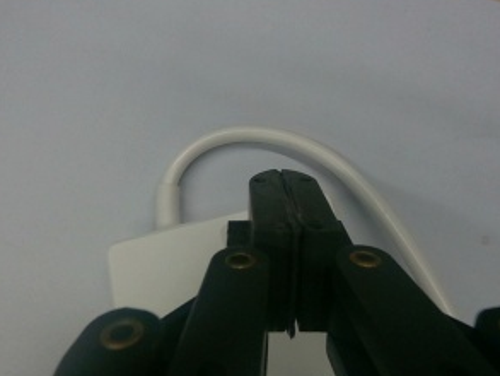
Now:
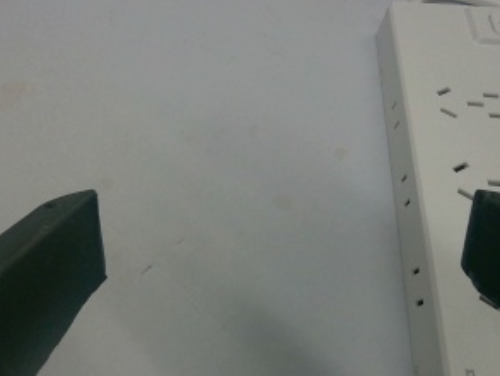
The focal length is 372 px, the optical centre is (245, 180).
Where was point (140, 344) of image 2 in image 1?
out of view
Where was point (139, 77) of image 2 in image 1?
out of view
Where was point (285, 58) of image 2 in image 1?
out of view
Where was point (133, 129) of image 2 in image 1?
out of view
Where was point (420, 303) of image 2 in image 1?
out of view
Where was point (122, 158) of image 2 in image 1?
out of view
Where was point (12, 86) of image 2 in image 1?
out of view
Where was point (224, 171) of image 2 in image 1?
out of view
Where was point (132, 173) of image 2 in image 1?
out of view
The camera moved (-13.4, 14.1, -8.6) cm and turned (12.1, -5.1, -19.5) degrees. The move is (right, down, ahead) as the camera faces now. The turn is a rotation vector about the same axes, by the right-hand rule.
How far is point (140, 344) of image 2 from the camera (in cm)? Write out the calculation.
Same point in image 1: out of view, so can't triangulate
Estimated depth ~ 14.9 cm
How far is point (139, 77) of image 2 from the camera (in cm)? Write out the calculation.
Same point in image 1: out of view, so can't triangulate
Estimated depth ~ 21.6 cm
